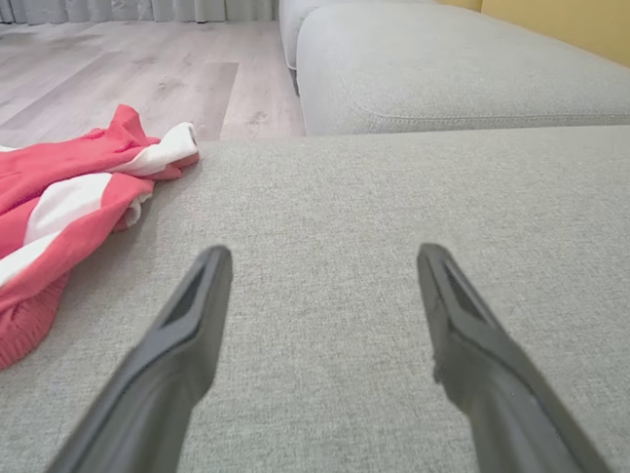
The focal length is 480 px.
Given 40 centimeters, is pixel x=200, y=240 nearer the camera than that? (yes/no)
yes
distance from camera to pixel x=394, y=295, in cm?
24.0 centimeters
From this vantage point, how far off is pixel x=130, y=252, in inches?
10.8 inches
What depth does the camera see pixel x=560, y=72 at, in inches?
28.7 inches
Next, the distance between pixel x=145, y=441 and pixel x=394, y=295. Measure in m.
0.186 meters
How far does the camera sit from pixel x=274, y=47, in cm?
259.7 centimeters
